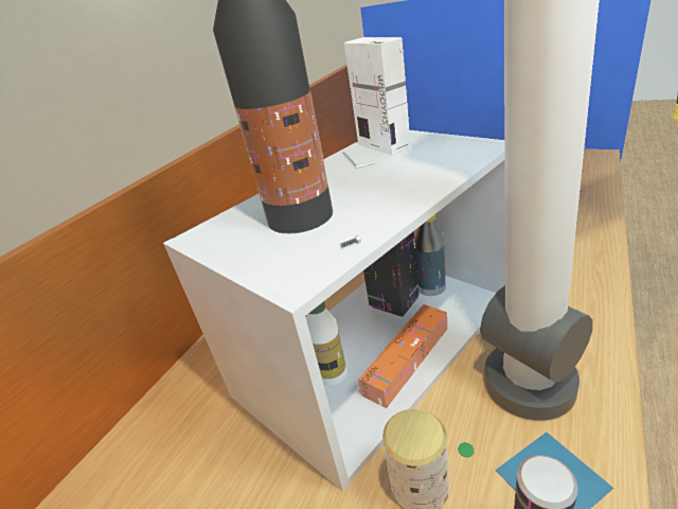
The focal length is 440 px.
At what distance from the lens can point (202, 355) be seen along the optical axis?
845 mm

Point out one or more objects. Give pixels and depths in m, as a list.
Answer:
- can [416, 459]: 0.483 m
- box [403, 355]: 0.690 m
- bottle [326, 345]: 0.669 m

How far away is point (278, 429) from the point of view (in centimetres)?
64.8

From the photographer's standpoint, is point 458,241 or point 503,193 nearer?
point 503,193

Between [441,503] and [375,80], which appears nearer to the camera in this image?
[441,503]

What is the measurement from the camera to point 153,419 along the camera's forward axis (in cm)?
73.4

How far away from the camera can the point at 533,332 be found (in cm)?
56.3

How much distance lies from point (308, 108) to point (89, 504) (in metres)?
0.620

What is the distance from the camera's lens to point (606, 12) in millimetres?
1148

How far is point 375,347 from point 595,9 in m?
0.566

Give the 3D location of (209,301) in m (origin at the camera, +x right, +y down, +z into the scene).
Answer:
(-0.169, 0.061, 0.573)

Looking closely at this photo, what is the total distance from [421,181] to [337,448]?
1.197 feet

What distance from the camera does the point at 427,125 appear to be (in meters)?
1.519

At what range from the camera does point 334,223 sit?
0.554 meters

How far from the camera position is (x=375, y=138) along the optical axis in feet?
2.418

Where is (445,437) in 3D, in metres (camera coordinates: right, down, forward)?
(0.121, 0.208, 0.502)

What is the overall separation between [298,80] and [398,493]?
1.616 feet
